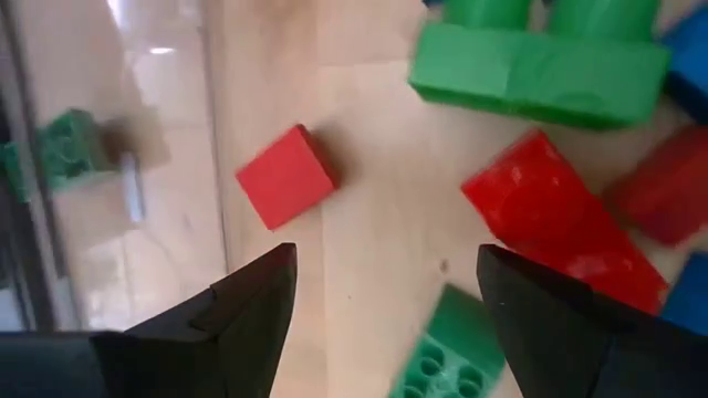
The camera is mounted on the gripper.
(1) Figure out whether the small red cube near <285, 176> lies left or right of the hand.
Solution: Left.
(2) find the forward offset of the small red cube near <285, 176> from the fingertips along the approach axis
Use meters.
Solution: ~0.042 m.
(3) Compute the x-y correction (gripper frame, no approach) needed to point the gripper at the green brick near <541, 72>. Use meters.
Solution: Right by 0.040 m, up by 0.056 m.
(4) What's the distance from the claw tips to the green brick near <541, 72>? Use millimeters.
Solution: ~69 mm.
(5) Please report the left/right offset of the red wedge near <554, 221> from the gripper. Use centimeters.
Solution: Right by 5.0 cm.
